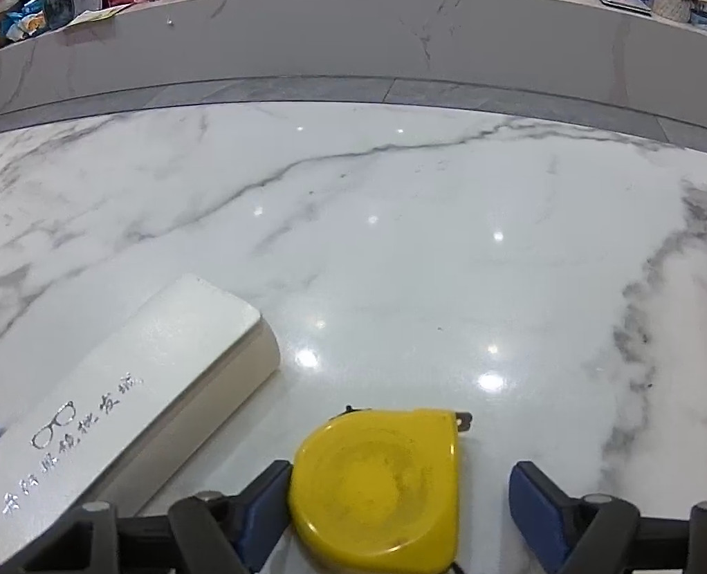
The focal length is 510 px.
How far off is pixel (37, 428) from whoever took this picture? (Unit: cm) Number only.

14.8

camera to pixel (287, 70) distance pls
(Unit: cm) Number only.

150.9

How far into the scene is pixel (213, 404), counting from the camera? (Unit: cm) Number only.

16.8

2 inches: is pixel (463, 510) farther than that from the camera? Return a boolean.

True

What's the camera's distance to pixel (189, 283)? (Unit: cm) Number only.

19.5

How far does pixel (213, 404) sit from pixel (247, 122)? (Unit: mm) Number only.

253

